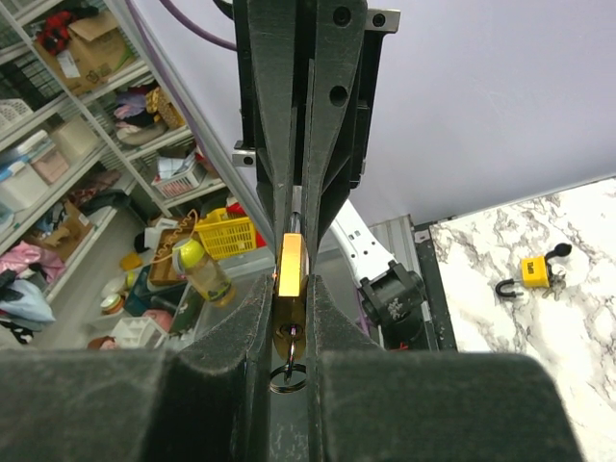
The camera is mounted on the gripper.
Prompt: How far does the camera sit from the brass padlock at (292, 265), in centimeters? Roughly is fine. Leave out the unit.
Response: 13

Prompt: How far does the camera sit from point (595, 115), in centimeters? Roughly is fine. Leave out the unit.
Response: 65

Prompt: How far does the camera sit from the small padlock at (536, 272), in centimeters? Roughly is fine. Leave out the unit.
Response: 57

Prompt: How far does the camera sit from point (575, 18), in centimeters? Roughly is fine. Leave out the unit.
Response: 57

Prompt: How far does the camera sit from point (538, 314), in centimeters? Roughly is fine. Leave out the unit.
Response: 55

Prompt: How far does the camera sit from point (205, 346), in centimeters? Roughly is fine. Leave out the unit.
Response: 8

